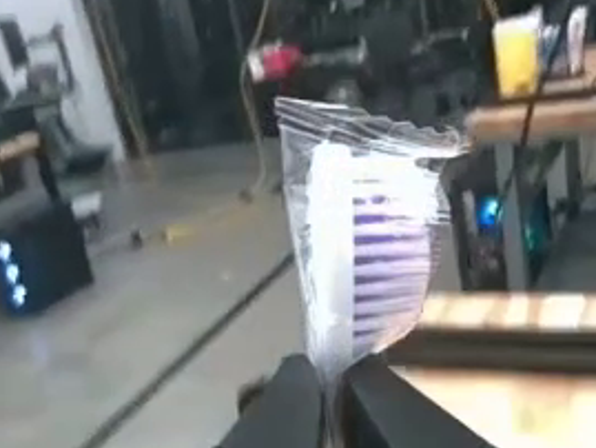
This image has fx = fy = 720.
**Question:** Which is the closer of the two, pixel (490, 169) or the wrapped toothbrush near (357, 262)?
**Answer:** the wrapped toothbrush near (357, 262)

**Question:** What is the distance between pixel (490, 169) and pixel (34, 151), measured point to point?
**Answer:** approximately 259 centimeters

**Question:** pixel (80, 300) further from lens than pixel (187, 32)
**Answer:** no

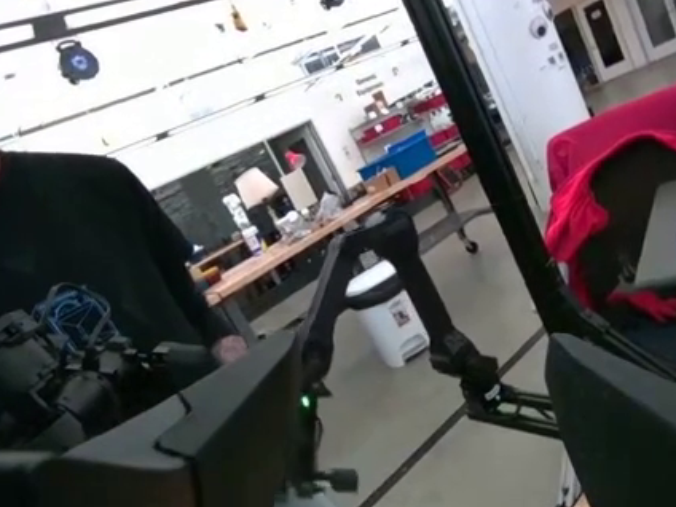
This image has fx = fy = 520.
**Question:** Which is the closer of the two, pixel (351, 437) or pixel (499, 488)?
**Answer:** pixel (499, 488)

**Question:** What is the distance between pixel (531, 348) and pixel (469, 270), measured point to point?
**Answer:** approximately 163 centimeters

**Question:** pixel (531, 348) further from lens than pixel (522, 80)
**Answer:** no

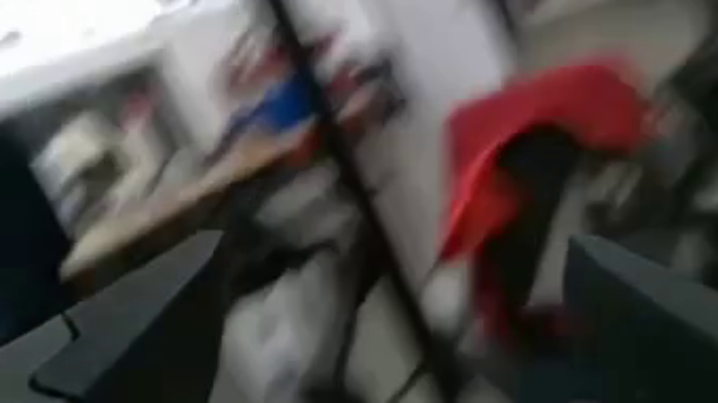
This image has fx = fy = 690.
**Question:** Which is the closer of the two, pixel (459, 66) or pixel (518, 260)?
**Answer:** pixel (518, 260)

**Question:** What is the distance between pixel (87, 163) and pixel (455, 77), measured point to point?
**Answer:** approximately 242 centimeters

**Question:** pixel (685, 290) further from lens than pixel (459, 290)
**Answer:** no

